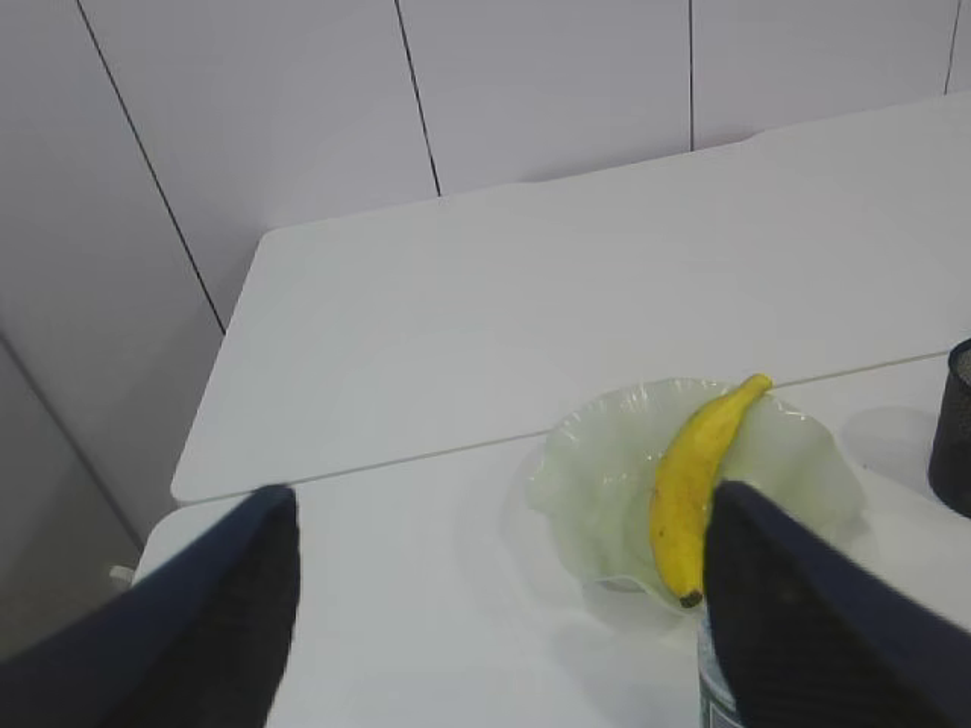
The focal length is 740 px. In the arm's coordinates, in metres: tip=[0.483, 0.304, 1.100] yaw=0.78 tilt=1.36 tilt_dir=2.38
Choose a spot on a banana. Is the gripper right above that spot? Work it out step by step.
Banana: pixel (686, 473)
Where the gripper would land: below the image
Error right in the image ~ 0.102 m
Error up in the image ~ 0.312 m
Image right, in the arm's axes = (cos(yaw), sin(yaw)) = (cos(0.78), sin(0.78)) = (0.711, 0.703)
Image up, in the arm's axes = (-sin(yaw), cos(yaw)) = (-0.703, 0.711)
Move = error right * image right + error up * image up = 0.102 * (0.711, 0.703) + 0.312 * (-0.703, 0.711) = (-0.147, 0.294) m
Target = tip + move = (0.483, 0.304) + (-0.147, 0.294) = (0.336, 0.598) m
Length of the move = sqrt((-0.147)**2 + 0.294**2) = 0.329 m
Lined up (within 0.02 m)? 0.329 >= 0.02, so no
